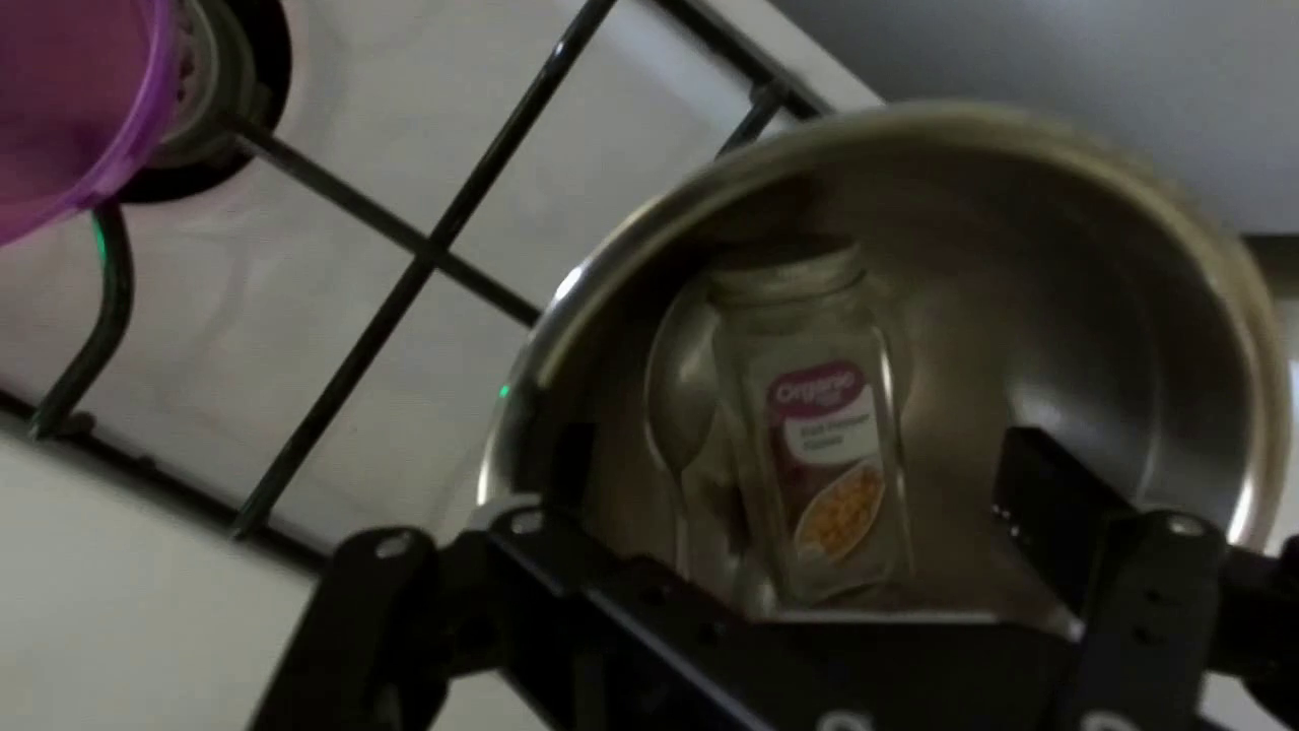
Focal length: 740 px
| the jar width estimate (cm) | 4.0 |
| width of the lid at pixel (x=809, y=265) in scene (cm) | 1.3 |
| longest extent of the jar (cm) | 8.8 |
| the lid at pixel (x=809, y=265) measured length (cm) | 3.5 |
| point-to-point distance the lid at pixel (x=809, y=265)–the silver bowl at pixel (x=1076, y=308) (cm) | 6.6 |
